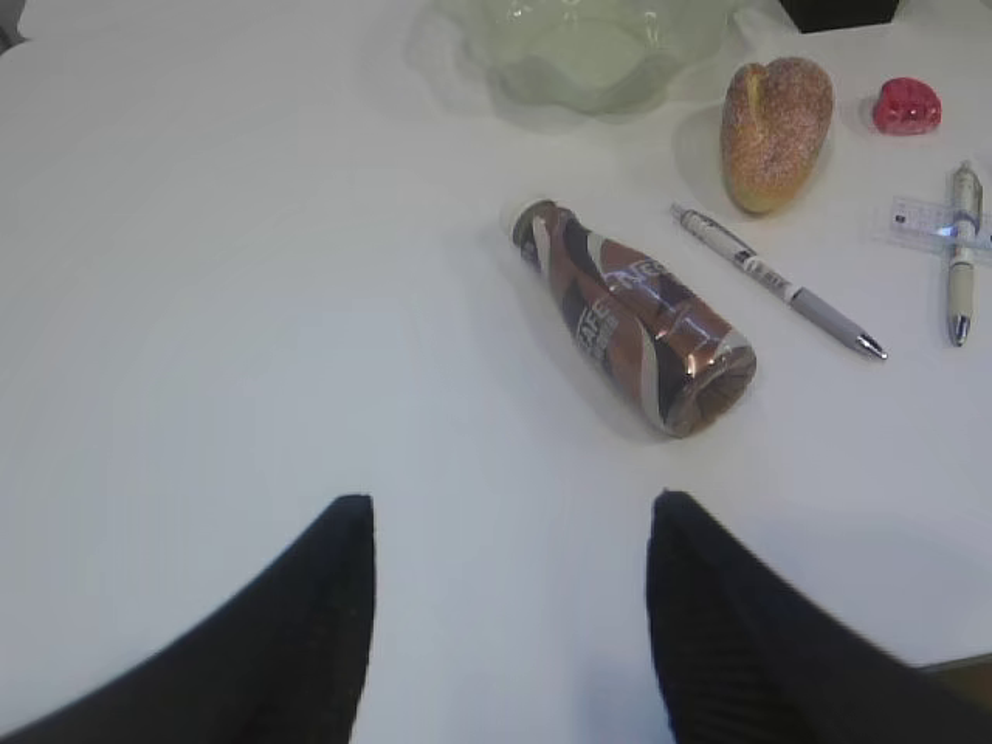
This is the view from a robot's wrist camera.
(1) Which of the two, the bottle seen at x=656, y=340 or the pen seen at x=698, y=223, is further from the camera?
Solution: the pen
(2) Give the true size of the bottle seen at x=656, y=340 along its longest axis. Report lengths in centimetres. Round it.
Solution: 15 centimetres
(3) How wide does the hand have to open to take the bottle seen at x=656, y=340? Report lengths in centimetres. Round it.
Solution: 6 centimetres
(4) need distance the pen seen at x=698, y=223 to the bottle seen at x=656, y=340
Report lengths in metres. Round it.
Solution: 0.14 metres
